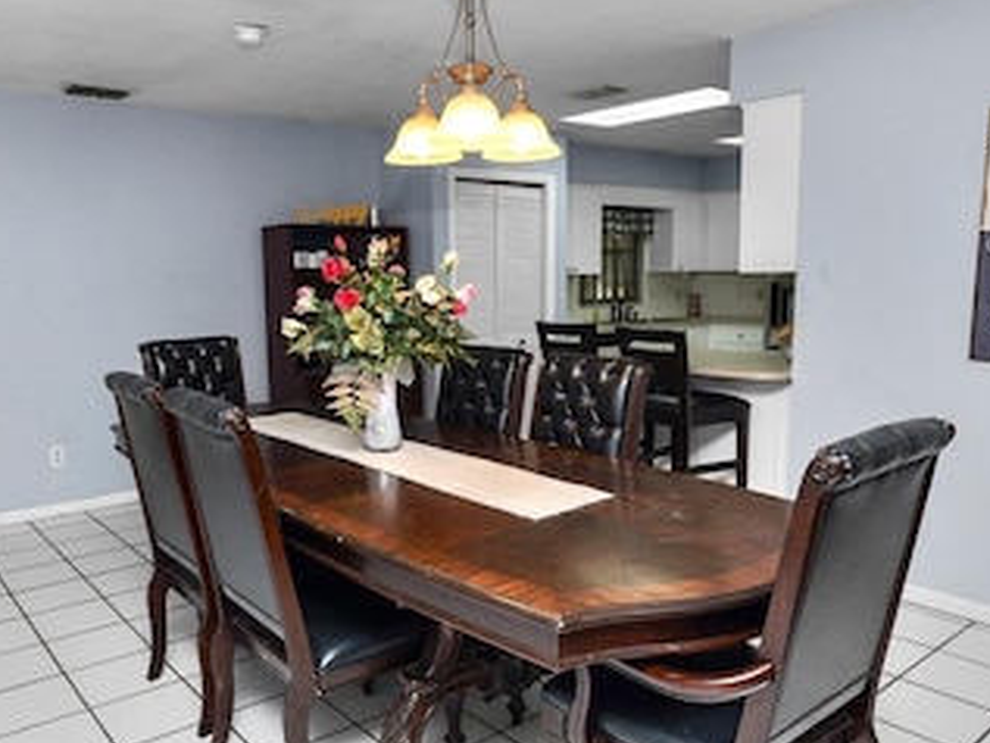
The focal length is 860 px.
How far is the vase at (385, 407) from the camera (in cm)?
272.6
